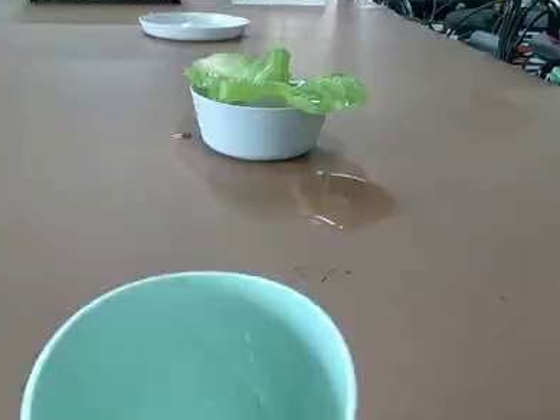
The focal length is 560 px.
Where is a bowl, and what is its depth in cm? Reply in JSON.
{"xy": [244, 133], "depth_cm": 42.8}
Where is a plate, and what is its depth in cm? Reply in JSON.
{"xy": [225, 29], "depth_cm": 87.3}
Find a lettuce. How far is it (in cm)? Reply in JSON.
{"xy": [262, 82], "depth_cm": 41.5}
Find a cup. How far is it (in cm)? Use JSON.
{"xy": [189, 406], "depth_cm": 15.3}
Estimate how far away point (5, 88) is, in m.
0.608
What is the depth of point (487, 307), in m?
0.288
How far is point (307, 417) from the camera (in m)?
0.137
